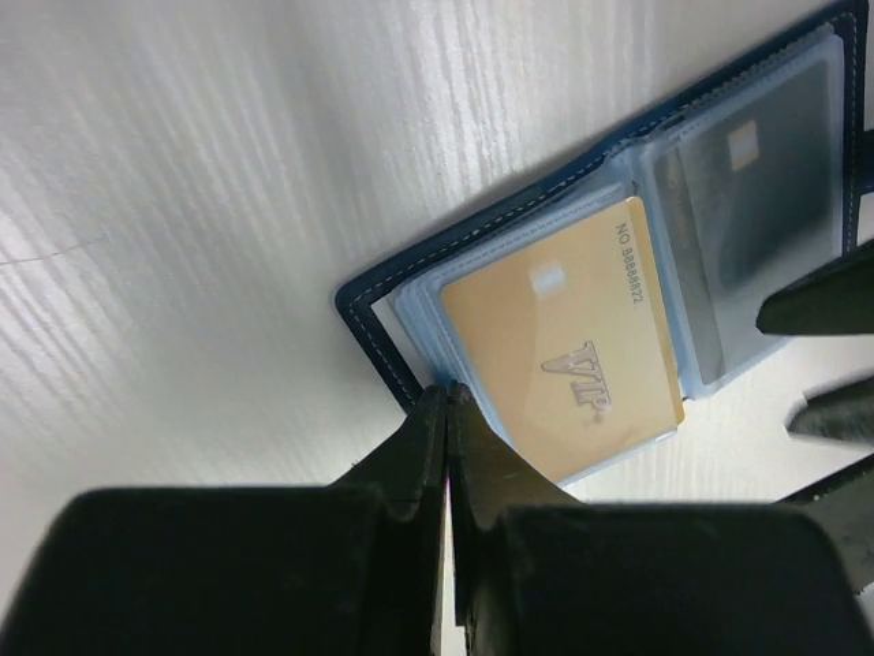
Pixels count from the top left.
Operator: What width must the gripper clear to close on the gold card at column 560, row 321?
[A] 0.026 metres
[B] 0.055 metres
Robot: [B] 0.055 metres
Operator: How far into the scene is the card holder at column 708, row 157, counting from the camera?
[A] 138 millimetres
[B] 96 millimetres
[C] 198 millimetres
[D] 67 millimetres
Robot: [A] 138 millimetres
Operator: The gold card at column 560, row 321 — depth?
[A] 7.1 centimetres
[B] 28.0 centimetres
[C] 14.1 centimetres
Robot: [C] 14.1 centimetres
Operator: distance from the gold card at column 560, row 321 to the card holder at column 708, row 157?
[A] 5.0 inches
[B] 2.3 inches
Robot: [B] 2.3 inches
